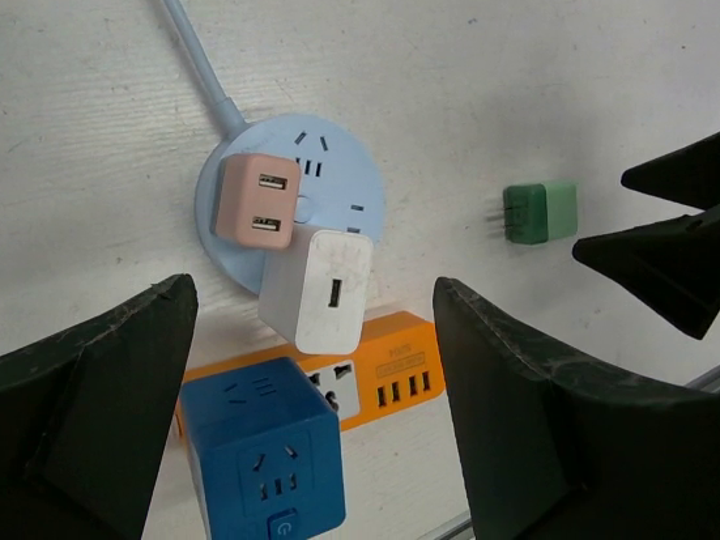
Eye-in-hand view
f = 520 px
**Question:** At a constant speed, which of the green plug or the white adapter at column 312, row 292 would the camera reach later if heading straight for it?
**Answer:** the green plug

**Question:** If the two objects were slid sideways until they lined up along the camera's line of sight, which would block the other from view, the green plug or the white adapter?
**Answer:** the white adapter

**Question:** Do you agree or disagree: the gripper isn't to the right of the green plug in the wrist camera image.
**Answer:** agree

**Question:** If the left and right halves of the photo were swapped, would the green plug end up in the right half?
**Answer:** no

